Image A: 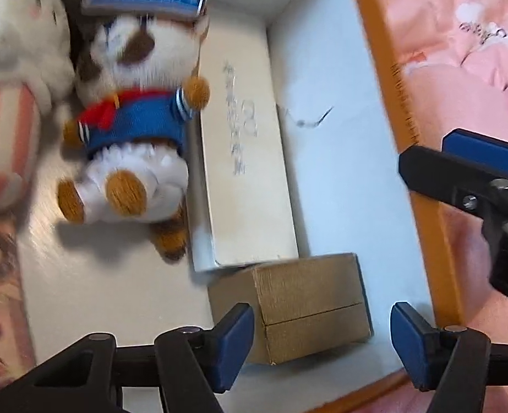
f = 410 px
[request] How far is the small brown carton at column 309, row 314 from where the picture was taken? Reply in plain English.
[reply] The camera is 17.0 centimetres from the small brown carton at column 309, row 314.
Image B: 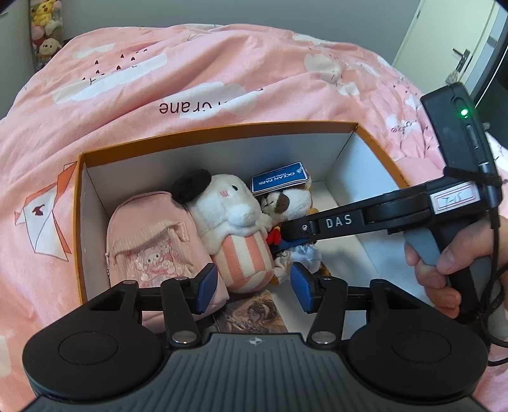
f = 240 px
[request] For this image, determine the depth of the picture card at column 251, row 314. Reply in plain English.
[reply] Maybe 18.5 centimetres.
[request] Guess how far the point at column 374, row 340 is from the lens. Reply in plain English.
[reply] Roughly 5.3 centimetres.
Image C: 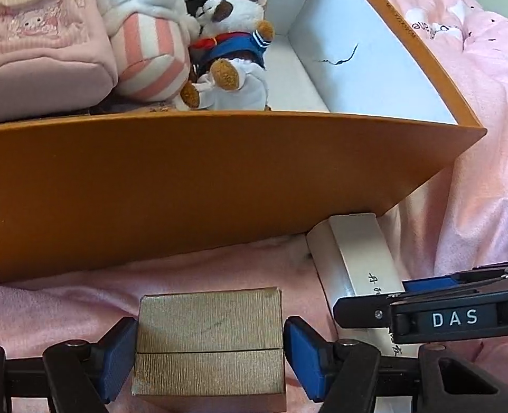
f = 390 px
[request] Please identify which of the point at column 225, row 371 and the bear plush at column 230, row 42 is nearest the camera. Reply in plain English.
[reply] The point at column 225, row 371, I think.
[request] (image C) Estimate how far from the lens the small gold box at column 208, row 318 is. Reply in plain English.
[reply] 12.8 centimetres.
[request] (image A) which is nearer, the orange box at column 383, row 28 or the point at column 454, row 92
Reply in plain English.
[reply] The orange box at column 383, row 28 is closer to the camera.
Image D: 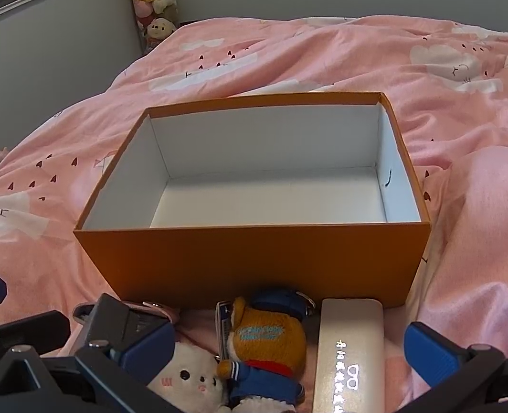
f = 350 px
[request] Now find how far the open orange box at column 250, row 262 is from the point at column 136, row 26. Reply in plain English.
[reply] Looks like 197.9 centimetres.
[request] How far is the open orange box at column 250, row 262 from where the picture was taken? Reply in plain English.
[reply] Roughly 27.9 centimetres from the viewpoint.
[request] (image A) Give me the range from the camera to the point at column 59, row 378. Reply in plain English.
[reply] 7.9 centimetres from the camera.
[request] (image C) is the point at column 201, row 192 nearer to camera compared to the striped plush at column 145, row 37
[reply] Yes
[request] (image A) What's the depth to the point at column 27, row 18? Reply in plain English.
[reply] About 12.8 centimetres from the camera.
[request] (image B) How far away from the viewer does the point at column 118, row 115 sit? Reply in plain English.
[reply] Roughly 26.3 centimetres.
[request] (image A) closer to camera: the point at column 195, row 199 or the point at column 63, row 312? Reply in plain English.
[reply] Pretty sure it's the point at column 63, row 312.
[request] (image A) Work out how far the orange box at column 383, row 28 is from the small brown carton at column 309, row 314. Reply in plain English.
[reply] I'd say 13.1 centimetres.
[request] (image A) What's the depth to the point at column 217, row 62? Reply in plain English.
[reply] It's 20.9 centimetres away.
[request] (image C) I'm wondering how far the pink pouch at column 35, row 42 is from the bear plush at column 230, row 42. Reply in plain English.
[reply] About 12.7 centimetres.
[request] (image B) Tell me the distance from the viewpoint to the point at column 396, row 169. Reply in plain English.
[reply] Somewhere near 21.1 centimetres.
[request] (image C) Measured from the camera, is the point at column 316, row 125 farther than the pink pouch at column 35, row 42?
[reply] No
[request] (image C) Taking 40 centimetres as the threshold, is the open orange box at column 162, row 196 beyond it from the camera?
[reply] No
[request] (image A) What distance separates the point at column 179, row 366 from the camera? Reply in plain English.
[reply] Its depth is about 8.3 centimetres.
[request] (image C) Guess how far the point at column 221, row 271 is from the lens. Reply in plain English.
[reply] I'd estimate 20.9 centimetres.
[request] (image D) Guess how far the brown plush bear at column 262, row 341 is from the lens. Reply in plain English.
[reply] That's 25.0 centimetres.
